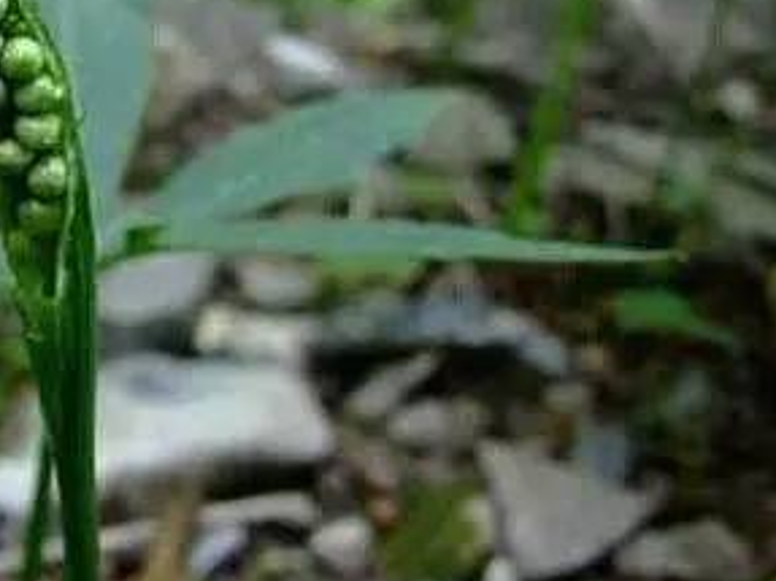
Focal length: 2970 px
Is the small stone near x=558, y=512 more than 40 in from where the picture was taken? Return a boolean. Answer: False
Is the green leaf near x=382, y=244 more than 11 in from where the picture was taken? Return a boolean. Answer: True
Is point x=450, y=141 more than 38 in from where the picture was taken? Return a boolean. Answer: False
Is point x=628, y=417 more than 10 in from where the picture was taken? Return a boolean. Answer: True
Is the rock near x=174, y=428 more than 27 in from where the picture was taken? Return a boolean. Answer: False
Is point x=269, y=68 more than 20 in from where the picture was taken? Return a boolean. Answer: True
